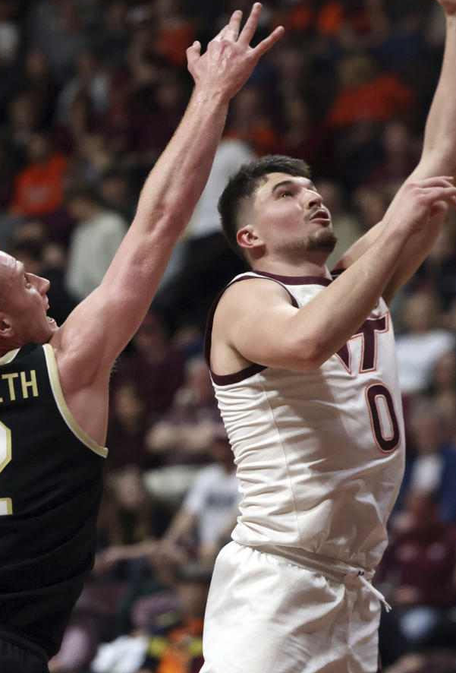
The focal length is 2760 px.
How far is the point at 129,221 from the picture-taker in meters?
24.5

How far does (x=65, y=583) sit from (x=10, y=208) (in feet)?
68.0

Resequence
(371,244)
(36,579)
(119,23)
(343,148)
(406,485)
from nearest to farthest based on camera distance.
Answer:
(36,579)
(371,244)
(406,485)
(343,148)
(119,23)

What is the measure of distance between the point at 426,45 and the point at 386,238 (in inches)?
704

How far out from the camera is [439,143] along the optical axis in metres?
9.39

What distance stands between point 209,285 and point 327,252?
15.5 meters

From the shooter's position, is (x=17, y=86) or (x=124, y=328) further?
(x=17, y=86)

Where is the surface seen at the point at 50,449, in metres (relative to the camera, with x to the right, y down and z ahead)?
(-0.46, 0.29, 7.12)

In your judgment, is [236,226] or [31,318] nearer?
[31,318]

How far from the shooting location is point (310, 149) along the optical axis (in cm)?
2385

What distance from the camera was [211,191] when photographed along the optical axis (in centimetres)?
2466

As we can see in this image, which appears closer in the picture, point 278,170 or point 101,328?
point 101,328

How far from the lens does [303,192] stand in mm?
8961

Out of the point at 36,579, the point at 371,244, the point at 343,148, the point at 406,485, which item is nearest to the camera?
the point at 36,579

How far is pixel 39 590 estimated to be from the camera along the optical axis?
705 cm

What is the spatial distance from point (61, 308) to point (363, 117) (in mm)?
3199

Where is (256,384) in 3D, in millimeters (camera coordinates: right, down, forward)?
(85, 146, 8388)

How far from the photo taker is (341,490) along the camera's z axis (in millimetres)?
8090

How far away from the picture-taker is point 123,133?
87.8 ft

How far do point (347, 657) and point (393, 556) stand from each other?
34.3 ft

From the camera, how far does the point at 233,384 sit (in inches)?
335

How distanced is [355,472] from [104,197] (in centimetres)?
1763

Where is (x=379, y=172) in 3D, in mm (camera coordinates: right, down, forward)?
(1274, -1379, 23117)
